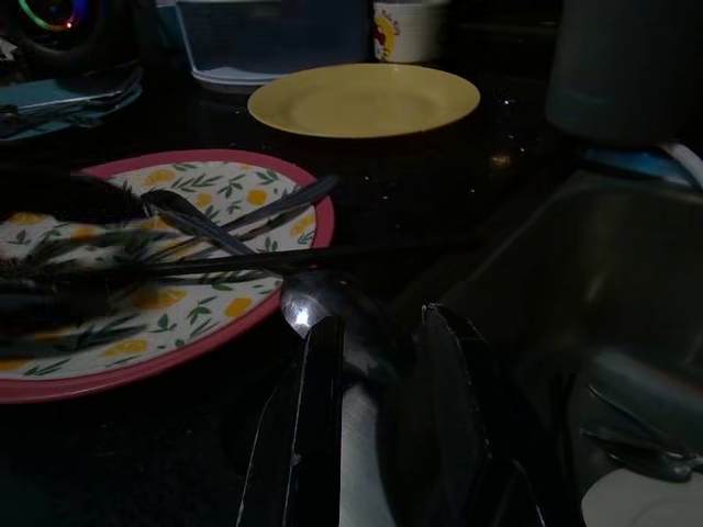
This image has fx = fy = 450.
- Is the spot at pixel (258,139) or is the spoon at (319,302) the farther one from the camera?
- The spot at pixel (258,139).
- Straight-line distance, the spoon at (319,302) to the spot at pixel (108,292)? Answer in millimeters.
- 116 mm.
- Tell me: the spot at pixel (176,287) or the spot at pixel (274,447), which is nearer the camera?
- The spot at pixel (274,447).
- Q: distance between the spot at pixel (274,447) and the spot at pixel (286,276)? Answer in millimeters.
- 146 mm.
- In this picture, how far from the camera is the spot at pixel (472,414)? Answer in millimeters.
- 73 mm.
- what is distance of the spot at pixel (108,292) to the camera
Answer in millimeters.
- 223 mm.
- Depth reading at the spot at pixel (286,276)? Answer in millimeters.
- 213 mm.
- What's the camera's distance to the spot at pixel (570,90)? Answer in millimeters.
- 346 mm.
